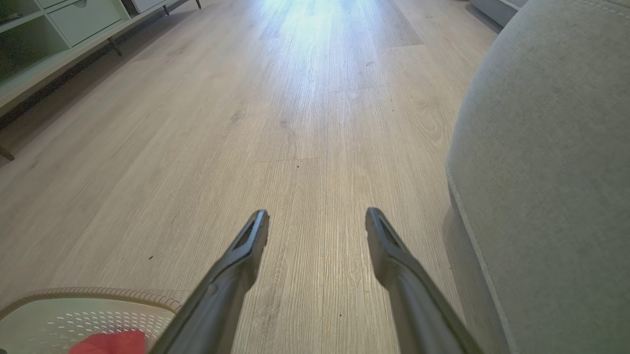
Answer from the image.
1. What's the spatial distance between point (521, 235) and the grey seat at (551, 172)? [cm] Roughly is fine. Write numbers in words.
six centimetres
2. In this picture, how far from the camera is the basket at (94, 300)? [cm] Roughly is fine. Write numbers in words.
twenty-six centimetres
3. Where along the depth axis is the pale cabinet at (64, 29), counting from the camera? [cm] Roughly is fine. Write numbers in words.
one hundred centimetres
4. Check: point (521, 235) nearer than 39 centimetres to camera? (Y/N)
Y
